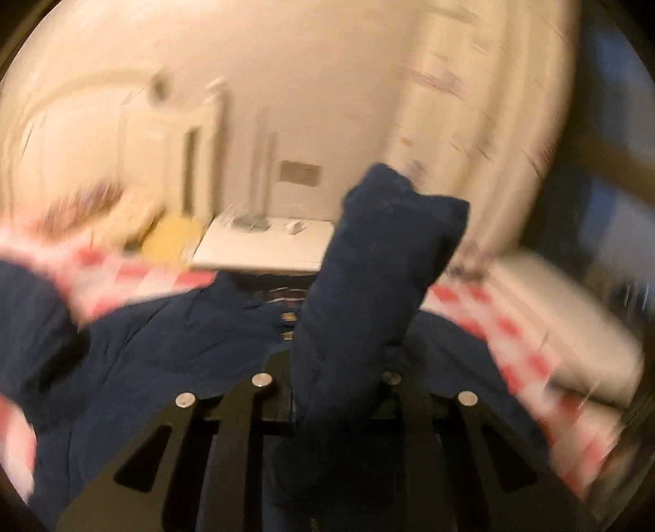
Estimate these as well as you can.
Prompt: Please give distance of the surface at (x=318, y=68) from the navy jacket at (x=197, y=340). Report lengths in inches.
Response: They're about 39.9 in apart.

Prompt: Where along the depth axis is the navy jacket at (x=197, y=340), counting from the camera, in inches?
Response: The depth is 9.8 in.

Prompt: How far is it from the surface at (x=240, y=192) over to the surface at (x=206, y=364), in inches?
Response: I'd say 34.5 in.

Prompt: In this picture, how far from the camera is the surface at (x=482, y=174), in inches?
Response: The surface at (x=482, y=174) sits about 20.8 in away.

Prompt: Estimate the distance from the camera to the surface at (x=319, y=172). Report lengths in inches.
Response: I'd estimate 39.4 in.

